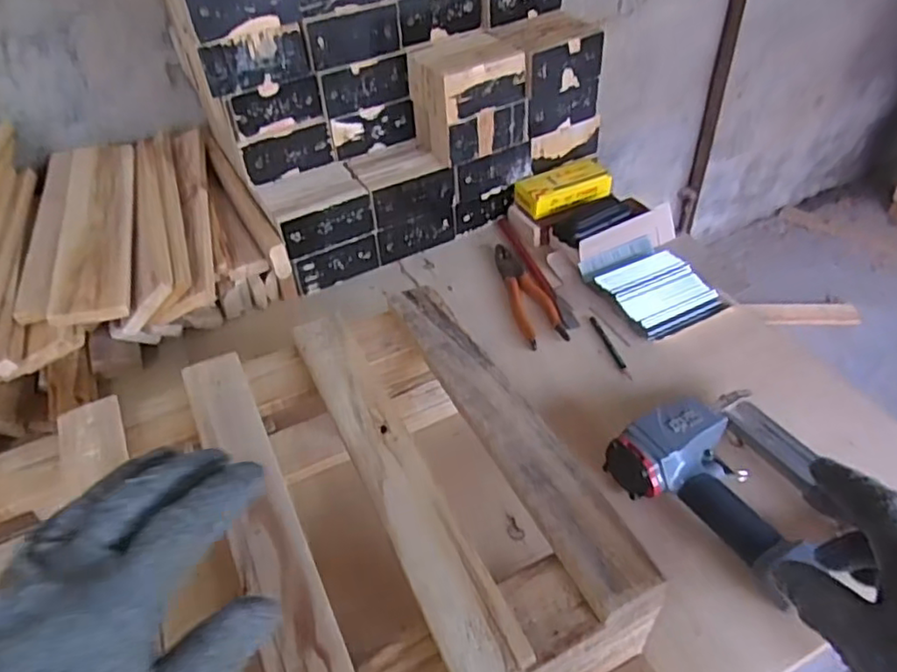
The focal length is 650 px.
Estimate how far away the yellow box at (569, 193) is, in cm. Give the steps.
Edges: (515, 204), (608, 171)
True size parallel to the image plane ≈ 14.0 cm
Apparent size = sqrt((608 - 515)^2 + (204 - 171)^2) = 99 px
Depth = focal length * true size / apparent size = 650 * 14.0 / 99 = 91.9 cm
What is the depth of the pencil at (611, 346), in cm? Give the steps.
Edges: (591, 315), (628, 376)
True size parallel to the image plane ≈ 8.2 cm
Apparent size = sqrt((628 - 591)^2 + (376 - 315)^2) = 71 px
Depth = focal length * true size / apparent size = 650 * 8.2 / 71 = 75.1 cm
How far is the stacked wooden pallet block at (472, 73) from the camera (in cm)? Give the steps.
Edges: (451, 42), (451, 166)
True size parallel to the image plane ≈ 16.1 cm
Apparent size = 166 - 42 = 124 px
Depth = focal length * true size / apparent size = 650 * 16.1 / 124 = 84.4 cm
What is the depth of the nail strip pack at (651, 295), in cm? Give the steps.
Edges: (591, 279), (728, 306)
True size parallel to the image plane ≈ 17.0 cm
Apparent size = sqrt((728 - 591)^2 + (306 - 279)^2) = 140 px
Depth = focal length * true size / apparent size = 650 * 17.0 / 140 = 78.9 cm
